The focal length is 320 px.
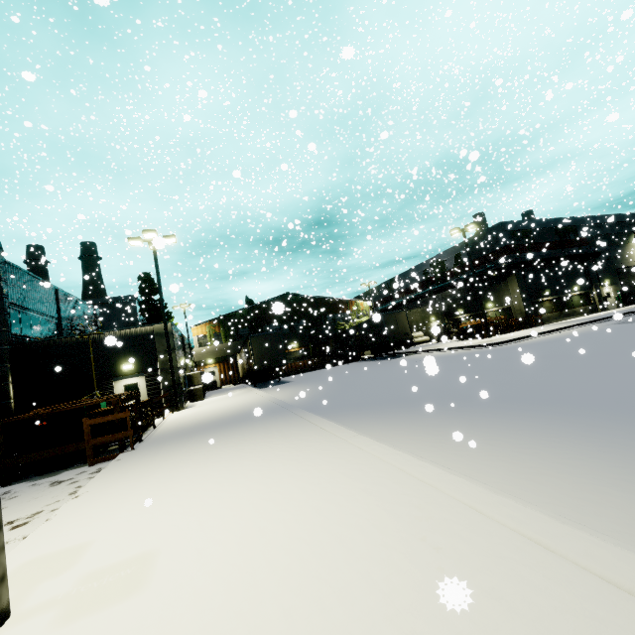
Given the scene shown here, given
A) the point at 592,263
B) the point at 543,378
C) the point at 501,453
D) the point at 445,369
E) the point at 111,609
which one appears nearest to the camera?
the point at 111,609

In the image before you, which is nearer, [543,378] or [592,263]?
[543,378]

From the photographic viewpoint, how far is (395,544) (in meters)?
2.79

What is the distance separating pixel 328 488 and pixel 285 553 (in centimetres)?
125

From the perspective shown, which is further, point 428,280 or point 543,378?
point 428,280

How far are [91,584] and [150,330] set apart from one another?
16.6 meters

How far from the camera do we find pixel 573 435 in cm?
498

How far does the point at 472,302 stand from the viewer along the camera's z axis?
3709 centimetres

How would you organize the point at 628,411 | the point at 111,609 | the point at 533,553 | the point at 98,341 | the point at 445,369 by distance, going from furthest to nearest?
the point at 98,341 → the point at 445,369 → the point at 628,411 → the point at 111,609 → the point at 533,553

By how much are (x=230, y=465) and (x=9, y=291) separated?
20.2 meters

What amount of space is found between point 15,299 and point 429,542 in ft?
79.7

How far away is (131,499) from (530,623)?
5.55 m

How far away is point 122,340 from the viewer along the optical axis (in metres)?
17.4

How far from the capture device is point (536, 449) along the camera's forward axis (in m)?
4.71

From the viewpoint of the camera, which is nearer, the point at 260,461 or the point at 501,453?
the point at 501,453

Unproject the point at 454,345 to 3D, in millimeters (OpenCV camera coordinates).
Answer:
(11328, 2331, 26172)

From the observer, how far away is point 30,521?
5.56 m

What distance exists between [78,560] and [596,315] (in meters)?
39.6

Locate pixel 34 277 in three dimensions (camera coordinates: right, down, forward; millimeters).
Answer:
(-18401, -2610, 20625)

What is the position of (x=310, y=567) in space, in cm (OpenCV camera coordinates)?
(-6, 216, 274)

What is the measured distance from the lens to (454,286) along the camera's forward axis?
37531mm

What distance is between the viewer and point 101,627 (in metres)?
2.49

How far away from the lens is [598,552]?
2.22m
